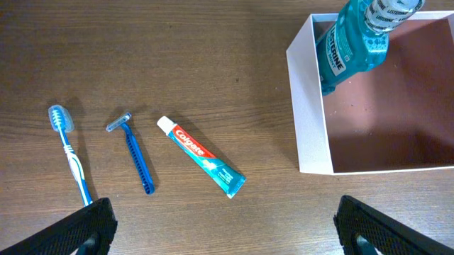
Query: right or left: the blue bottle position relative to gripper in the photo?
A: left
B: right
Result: B: right
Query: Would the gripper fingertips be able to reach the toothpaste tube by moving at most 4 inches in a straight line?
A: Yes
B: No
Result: B: No
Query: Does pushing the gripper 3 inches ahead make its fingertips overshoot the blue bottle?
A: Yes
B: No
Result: B: No
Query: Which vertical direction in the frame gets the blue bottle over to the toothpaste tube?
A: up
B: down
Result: B: down
